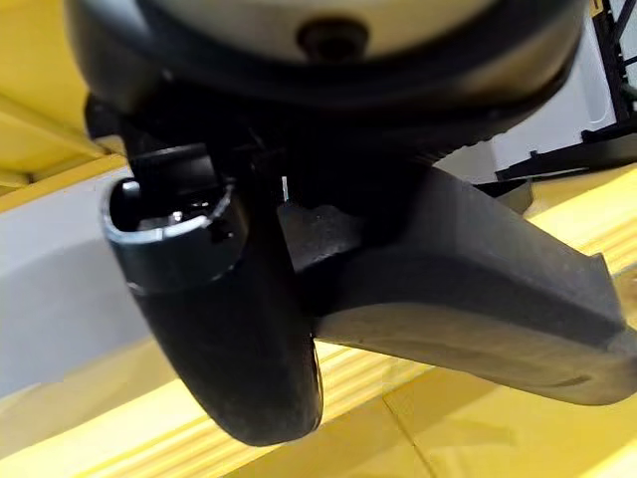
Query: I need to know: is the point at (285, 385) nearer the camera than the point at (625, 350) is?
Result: yes
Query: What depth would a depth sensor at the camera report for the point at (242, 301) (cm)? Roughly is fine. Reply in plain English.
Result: 7 centimeters or so.
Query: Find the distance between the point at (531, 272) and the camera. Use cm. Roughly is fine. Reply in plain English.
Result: Somewhere near 11 centimeters.
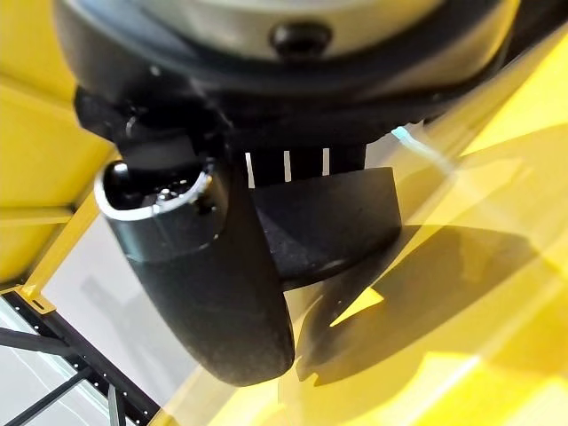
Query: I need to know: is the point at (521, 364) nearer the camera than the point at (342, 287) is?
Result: yes
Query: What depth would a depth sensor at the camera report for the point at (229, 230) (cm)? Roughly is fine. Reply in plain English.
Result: 6 centimeters or so.
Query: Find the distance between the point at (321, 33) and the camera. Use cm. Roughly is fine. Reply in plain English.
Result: Somewhere near 4 centimeters.
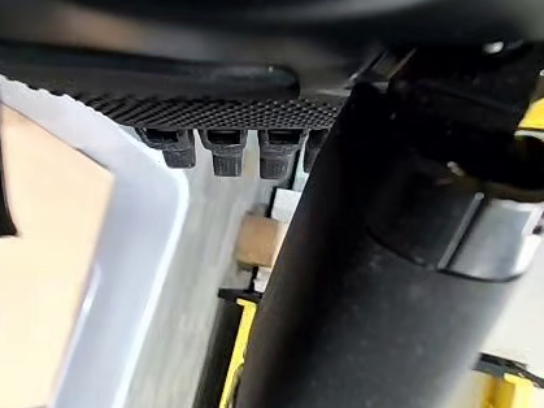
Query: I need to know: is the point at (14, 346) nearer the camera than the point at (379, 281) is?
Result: no
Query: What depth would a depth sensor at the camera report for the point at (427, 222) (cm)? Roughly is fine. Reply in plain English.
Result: 6 centimeters or so.
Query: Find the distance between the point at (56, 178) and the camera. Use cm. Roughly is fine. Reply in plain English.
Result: Somewhere near 42 centimeters.
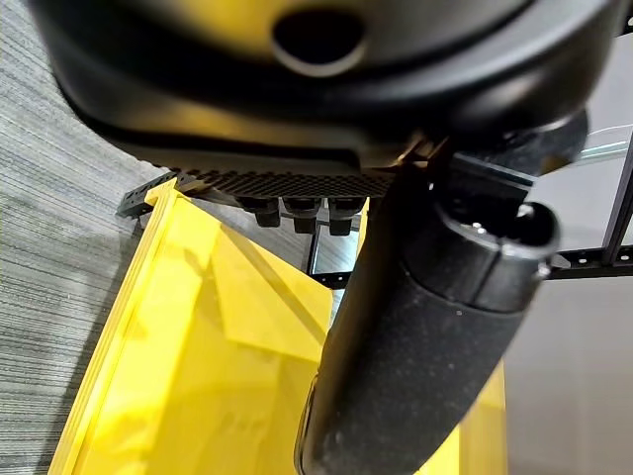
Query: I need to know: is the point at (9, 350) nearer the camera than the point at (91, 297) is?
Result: yes
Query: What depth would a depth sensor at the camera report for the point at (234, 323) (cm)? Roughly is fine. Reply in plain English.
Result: 48 centimeters or so.
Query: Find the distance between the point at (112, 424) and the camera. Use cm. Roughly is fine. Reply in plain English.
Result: Somewhere near 36 centimeters.
